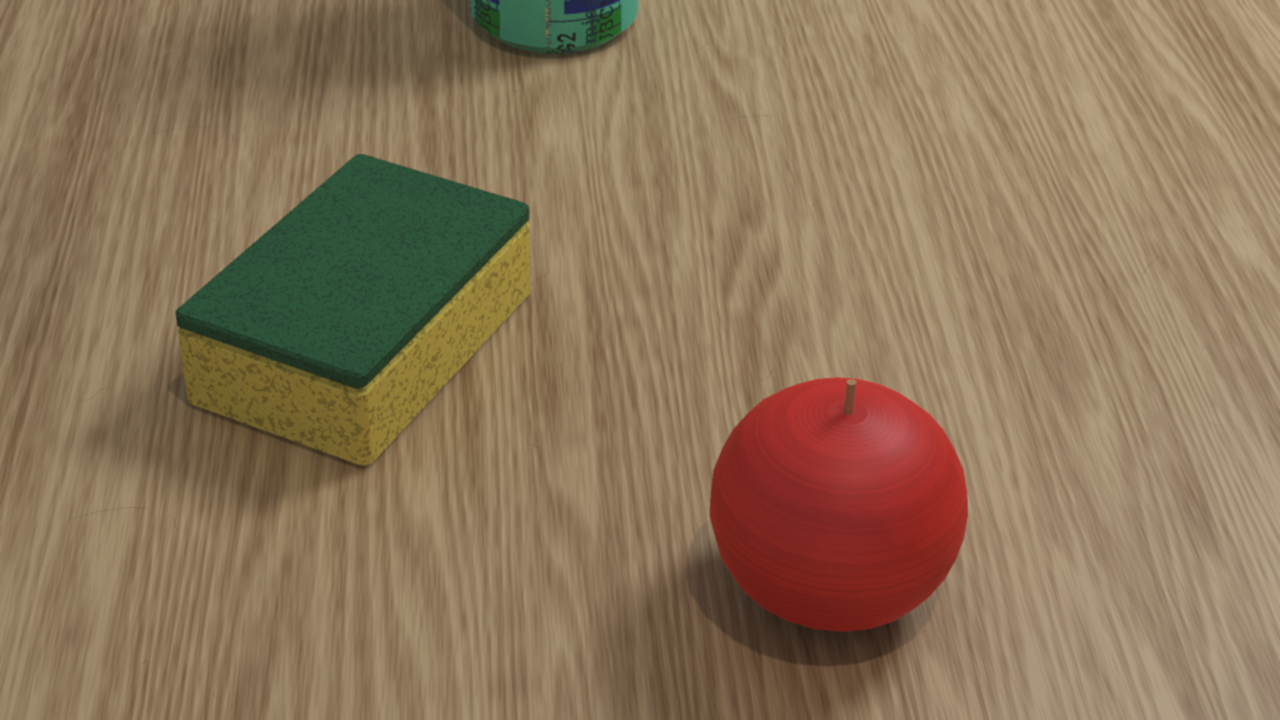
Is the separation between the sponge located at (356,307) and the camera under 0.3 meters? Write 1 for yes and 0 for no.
0
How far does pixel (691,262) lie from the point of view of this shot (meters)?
Somewhere near 0.710 meters.
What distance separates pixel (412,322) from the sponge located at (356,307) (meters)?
approx 0.019 meters
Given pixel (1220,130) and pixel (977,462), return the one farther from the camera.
The more distant is pixel (1220,130).
